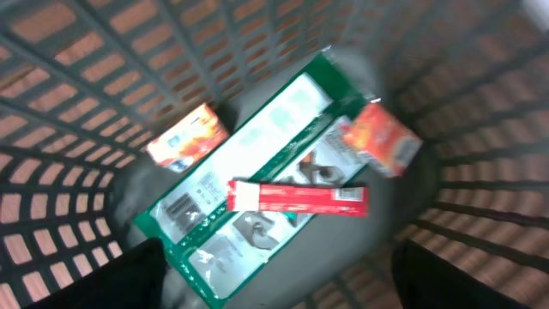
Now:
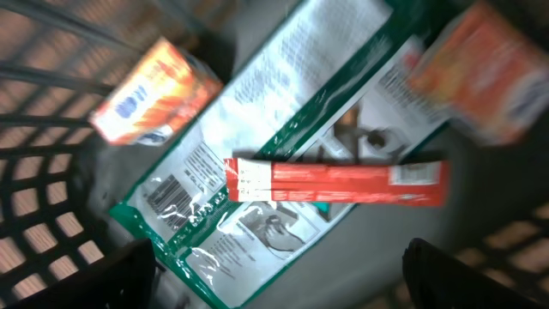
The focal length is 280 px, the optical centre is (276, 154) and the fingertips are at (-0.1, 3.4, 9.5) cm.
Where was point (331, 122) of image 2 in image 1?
[297, 161]
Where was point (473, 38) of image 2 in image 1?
[374, 117]
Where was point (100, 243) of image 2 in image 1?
[121, 245]
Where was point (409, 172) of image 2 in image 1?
[344, 193]
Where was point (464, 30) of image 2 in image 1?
[368, 113]
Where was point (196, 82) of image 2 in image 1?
[216, 130]
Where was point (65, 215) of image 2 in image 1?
[101, 220]
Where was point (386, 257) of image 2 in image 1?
[332, 254]
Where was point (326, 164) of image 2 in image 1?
[294, 186]
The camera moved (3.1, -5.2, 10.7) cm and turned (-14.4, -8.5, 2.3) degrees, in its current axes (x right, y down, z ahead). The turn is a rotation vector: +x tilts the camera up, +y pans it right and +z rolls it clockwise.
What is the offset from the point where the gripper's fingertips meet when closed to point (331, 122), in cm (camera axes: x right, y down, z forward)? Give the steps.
Match in image 1: (297, 161)
Lens distortion: small
Without the rotation = (297, 161) rotated by (14.4, 8.5, -2.3) degrees = (340, 87)
Parallax in y = 87 − 122 = -35 px
Pixels from centre = 87 − 154 = -67 px
Depth = (focal length × move down − pixels from centre × move ahead) / parallax = (280 × (-5.2) − (-67) × 10.7) / (-35) = (-1456 − (-716.9)) / (-35) = -739.1 / (-35) = 21.1 cm
Right of the camera = (x − centre x) × depth / focal length = (331 − 276) × 21.1 / 280 = 4.1 cm
Down from the camera = (y − centre y) × depth / focal length = (122 − 154) × 21.1 / 280 = -2.4 cm
From the fingertips = (right, down, depth) − fingertips = (4.1, -2.4, 21.1) − (-0.1, 3.4, 9.5) = (4.2, -5.8, 11.6) cm
Between the fingers? no
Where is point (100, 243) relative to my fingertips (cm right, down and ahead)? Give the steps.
Match in image 1: (121, 245)
Lens distortion: small
Without the rotation = (121, 245) rotated by (14.4, 8.5, -2.3) degrees = (179, 173)
Parallax in x = 179 − 100 = 79 px
Pixels from centre = 179 − 276 = -97 px
Depth = (focal length × move right − pixels from centre × move ahead) / parallax = (280 × 3.1 − (-97) × 10.7) / 79 = (868 − (-1037.9)) / 79 = 1905.9 / 79 = 24.1 cm
Right of the camera ≈ -15.3 cm
Down from the camera ≈ 7.8 cm
From the fingertips = (right, down, depth) − fingertips = (-15.3, 7.8, 24.1) − (-0.1, 3.4, 9.5) = (-15.2, 4.4, 14.6) cm
Between the fingers? no
